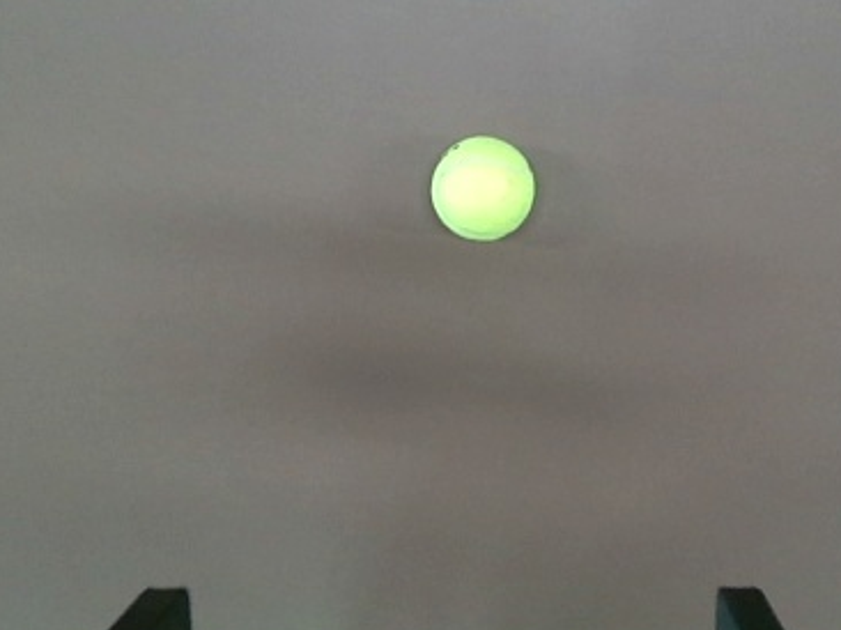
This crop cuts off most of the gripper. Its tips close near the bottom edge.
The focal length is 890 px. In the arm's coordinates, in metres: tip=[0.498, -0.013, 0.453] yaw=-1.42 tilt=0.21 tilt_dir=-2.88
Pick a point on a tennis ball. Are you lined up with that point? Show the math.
Tennis ball: pixel (483, 191)
Going straight down, the gripper lands at: (479, 172)
Gap right in the picture ≈ 0.002 m
Gap up in the picture ≈ -0.012 m
Picture right, in the arm's axes = (cos(yaw), sin(yaw)) = (cos(-1.42), sin(-1.42)) = (0.150, -0.989)
Picture up, in the arm's axes = (-sin(yaw), cos(yaw)) = (0.989, 0.150)
Move = gap right × picture right + gap up × picture up = 0.002 × (0.150, -0.989) + (-0.012) × (0.989, 0.150) = (-0.012, -0.004) m
Target = tip + move = (0.498, -0.013) + (-0.012, -0.004) = (0.486, -0.017) m
Distance to move = √((-0.012)² + (-0.004)²) = 0.013 m
Lined up (within 0.02 m)? 0.013 < 0.02, so yes
